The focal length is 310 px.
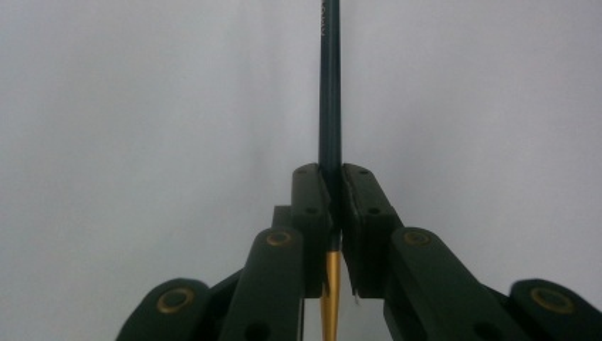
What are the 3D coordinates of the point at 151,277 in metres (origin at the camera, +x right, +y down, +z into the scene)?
(-0.061, 0.043, 0.125)

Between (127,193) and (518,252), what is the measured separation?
177 millimetres

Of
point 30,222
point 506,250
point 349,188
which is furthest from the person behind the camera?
point 506,250

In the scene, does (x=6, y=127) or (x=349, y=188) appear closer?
(x=349, y=188)

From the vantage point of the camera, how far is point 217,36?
138mm

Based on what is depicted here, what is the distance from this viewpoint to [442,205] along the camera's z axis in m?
0.141

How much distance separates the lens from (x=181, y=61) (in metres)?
0.135

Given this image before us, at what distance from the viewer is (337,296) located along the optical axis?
0.294 feet

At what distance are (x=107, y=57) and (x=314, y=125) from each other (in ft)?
0.310

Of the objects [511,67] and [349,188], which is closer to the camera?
[349,188]

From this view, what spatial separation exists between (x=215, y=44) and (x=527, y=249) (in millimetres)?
172

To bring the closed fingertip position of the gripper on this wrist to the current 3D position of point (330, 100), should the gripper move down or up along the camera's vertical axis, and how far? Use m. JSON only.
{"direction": "up", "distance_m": 0.034}

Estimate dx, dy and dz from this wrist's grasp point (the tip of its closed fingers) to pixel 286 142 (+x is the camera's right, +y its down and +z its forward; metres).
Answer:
(-0.016, -0.020, 0.023)

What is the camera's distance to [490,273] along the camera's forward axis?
140 millimetres

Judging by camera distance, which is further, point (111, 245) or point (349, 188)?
point (111, 245)

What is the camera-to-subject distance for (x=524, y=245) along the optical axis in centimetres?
14.3

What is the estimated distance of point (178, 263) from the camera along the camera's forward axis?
0.126 meters

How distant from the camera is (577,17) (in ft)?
0.522

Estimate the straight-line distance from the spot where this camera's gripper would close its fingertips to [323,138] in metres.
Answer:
0.020

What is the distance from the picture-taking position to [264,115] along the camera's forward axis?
137 mm

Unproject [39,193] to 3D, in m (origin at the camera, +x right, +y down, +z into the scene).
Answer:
(-0.106, 0.009, 0.123)

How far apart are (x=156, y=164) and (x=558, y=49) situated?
20.3cm

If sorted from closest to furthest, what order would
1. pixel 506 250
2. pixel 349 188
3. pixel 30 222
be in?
pixel 349 188 < pixel 30 222 < pixel 506 250

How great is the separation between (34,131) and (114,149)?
0.106ft

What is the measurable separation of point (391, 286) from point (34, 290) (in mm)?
135

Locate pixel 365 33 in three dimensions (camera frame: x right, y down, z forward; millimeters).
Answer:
(31, -65, 146)

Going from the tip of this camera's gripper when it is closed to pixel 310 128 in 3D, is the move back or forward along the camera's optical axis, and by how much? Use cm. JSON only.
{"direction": "forward", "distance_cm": 2.5}
